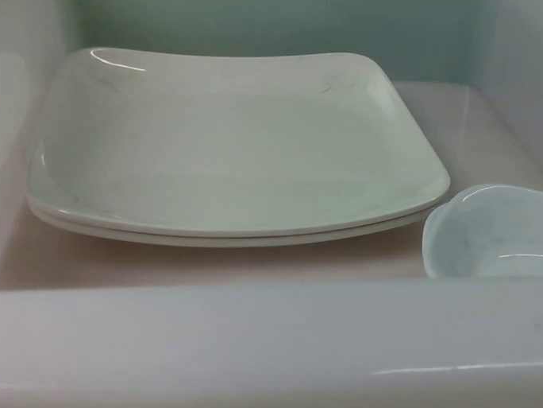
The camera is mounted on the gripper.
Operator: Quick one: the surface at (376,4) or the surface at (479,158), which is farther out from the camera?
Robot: the surface at (376,4)
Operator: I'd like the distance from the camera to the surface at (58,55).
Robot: 54.3 cm
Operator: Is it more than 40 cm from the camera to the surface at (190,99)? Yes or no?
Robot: yes
